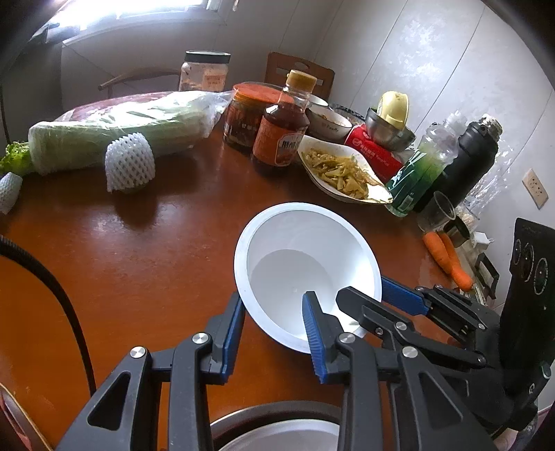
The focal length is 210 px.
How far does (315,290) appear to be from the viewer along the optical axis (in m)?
0.17

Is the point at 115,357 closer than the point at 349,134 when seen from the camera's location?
Yes

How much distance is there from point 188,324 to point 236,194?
0.16 metres

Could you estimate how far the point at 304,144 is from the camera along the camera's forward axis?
0.34m

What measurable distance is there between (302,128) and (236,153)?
11.5cm

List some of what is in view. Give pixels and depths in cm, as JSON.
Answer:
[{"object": "tilted white bowl", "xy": [305, 264], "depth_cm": 18.2}]

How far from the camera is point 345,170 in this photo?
32.3cm

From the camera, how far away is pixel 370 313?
11.3 centimetres

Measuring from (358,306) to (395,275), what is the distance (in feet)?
0.60

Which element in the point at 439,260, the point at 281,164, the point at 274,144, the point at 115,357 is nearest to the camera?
the point at 115,357

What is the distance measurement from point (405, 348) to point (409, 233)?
0.34 m

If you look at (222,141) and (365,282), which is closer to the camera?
(365,282)

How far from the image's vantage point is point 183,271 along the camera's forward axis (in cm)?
18.1

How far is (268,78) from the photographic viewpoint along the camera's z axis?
851mm

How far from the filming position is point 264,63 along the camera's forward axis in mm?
937

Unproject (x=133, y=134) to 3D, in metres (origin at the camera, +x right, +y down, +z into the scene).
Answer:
(-0.151, -0.115, 0.168)

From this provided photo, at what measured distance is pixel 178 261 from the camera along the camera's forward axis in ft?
0.61

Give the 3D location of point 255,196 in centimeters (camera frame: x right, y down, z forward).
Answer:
(-2.6, -5.8, 26.5)
